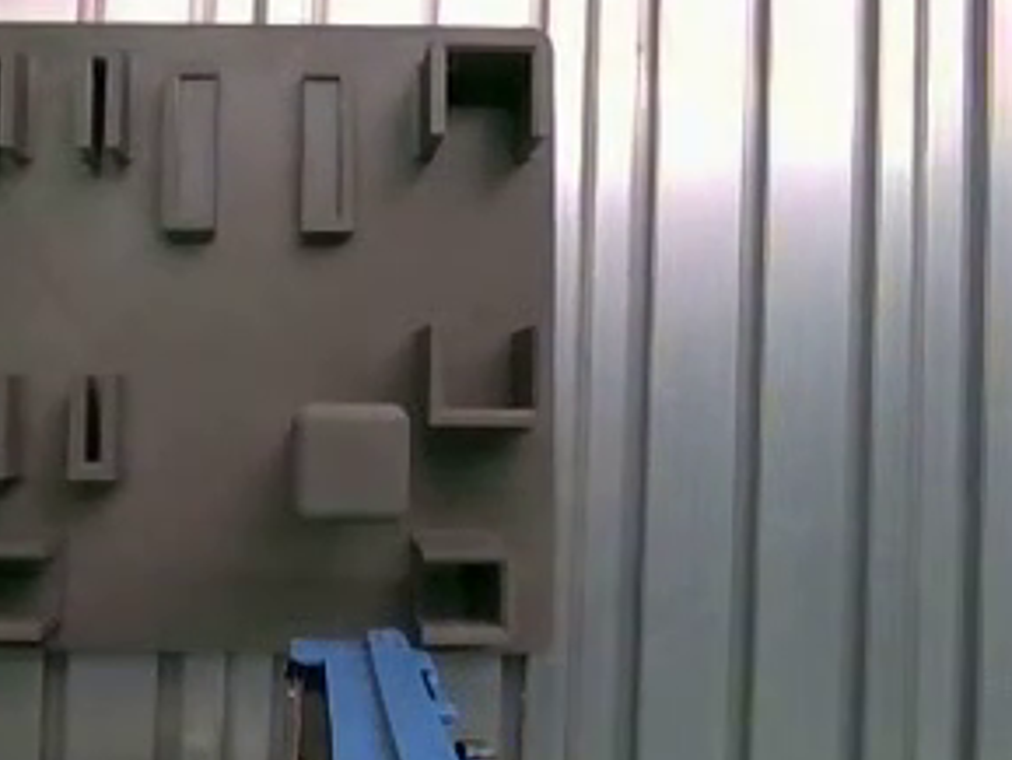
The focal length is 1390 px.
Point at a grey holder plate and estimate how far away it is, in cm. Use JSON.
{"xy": [253, 376], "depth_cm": 47.5}
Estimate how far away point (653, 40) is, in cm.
49.6
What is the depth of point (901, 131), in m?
0.494
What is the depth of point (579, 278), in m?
0.490
